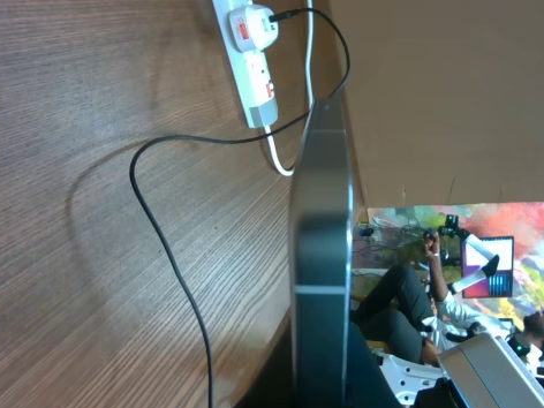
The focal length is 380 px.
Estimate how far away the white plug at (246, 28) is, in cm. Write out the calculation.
Actual size ≈ 4.9 cm
Opposite edges: (232, 33), (271, 22)
Size in pixels = √((271 − 232)² + (33 − 22)²) = 41 px
Depth = focal length × actual size / size in pixels = 380 × 4.9 / 41 = 45.4 cm
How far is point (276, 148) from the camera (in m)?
0.591
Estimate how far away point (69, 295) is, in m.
0.293
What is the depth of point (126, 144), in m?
0.342
